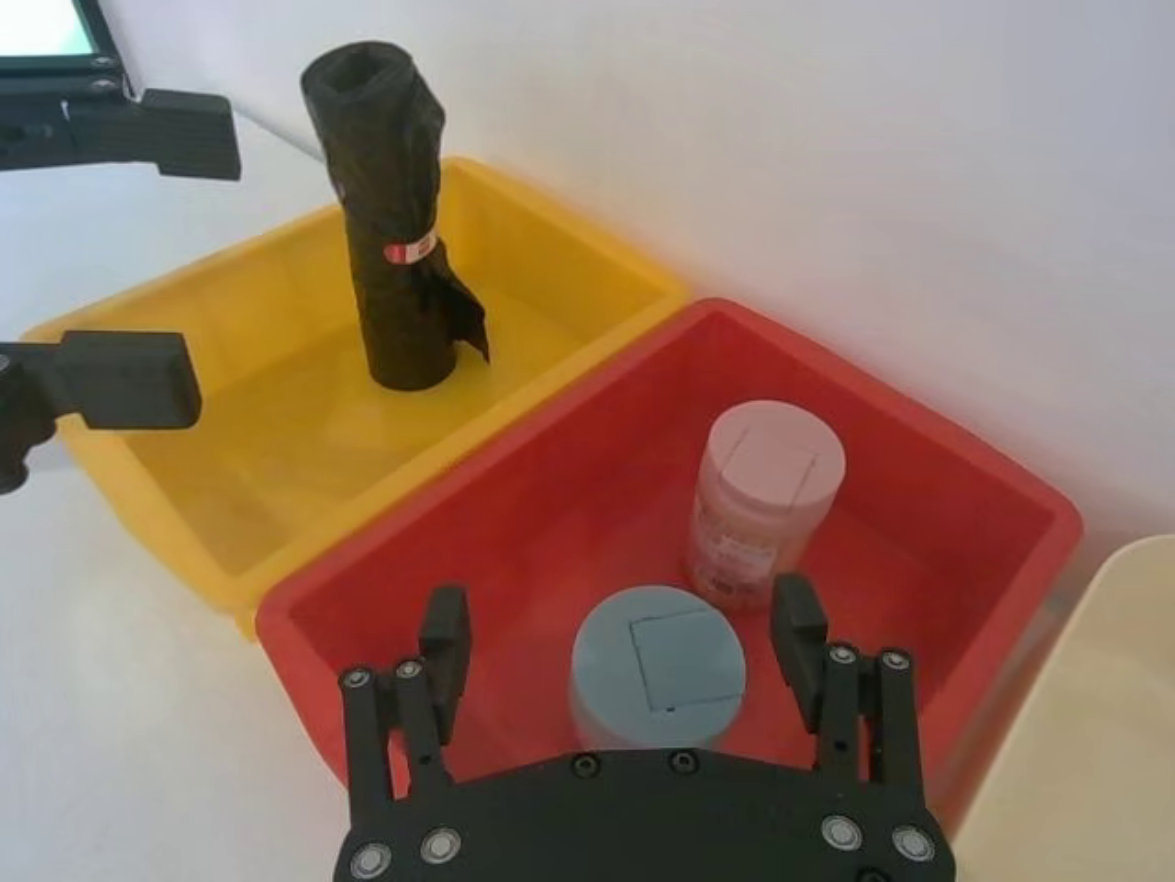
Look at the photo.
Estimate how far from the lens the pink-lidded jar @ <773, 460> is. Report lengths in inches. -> I'd estimate 10.1 in.
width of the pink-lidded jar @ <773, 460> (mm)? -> 46 mm
